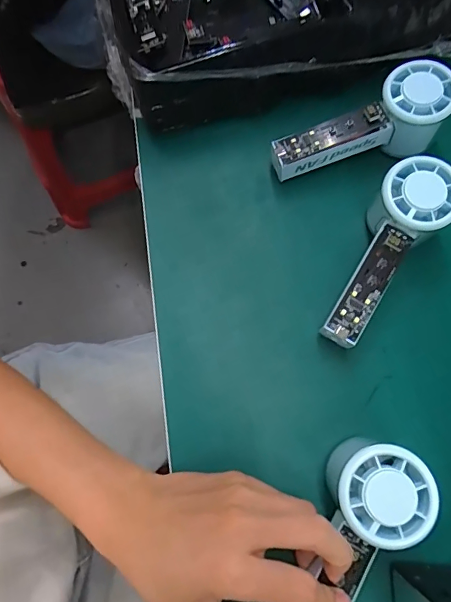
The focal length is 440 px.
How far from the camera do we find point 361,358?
0.352 meters

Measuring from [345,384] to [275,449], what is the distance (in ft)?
0.241

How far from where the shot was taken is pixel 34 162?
3.505ft

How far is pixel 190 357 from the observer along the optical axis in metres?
0.354

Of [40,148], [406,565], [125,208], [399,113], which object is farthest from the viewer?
[125,208]

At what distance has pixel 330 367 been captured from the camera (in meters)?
0.349

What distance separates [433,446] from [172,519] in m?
0.198

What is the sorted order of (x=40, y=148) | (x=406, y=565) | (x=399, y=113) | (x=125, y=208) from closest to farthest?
(x=406, y=565)
(x=399, y=113)
(x=40, y=148)
(x=125, y=208)

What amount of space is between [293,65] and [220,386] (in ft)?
0.917

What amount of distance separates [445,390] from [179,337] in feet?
0.700

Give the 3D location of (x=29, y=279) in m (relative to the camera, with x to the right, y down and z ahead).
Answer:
(-0.510, -0.057, 1.133)

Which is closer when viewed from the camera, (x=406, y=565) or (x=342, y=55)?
(x=406, y=565)

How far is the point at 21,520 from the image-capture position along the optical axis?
0.330m

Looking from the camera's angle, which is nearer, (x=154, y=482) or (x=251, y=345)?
(x=154, y=482)

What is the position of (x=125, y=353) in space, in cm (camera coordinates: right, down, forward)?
(-10.6, 5.5, 46.4)

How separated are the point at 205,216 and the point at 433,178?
182mm

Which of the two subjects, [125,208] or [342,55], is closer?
[342,55]

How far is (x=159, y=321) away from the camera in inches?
14.11

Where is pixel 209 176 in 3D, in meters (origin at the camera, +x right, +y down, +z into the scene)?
(-0.015, -0.111, 0.387)

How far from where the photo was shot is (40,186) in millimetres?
1112

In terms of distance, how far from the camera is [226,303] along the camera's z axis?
14.53 inches

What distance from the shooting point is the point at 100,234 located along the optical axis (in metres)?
1.192

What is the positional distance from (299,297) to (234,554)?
196 millimetres
